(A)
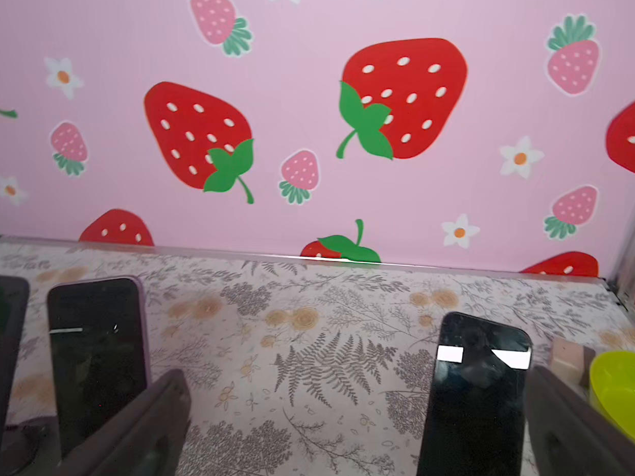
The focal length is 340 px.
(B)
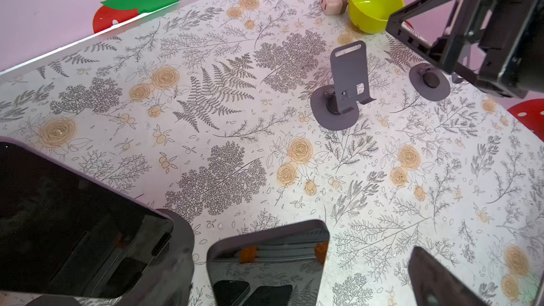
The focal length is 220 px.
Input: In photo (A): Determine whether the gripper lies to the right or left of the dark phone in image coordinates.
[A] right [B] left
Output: A
